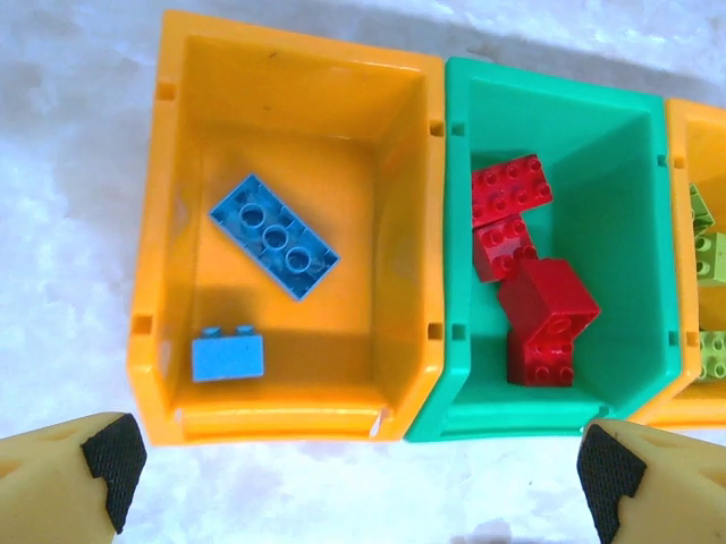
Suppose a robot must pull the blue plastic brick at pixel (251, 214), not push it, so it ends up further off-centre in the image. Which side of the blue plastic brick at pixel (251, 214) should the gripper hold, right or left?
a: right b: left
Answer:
b
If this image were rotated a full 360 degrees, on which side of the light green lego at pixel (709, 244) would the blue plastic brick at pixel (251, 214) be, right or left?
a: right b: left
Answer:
b
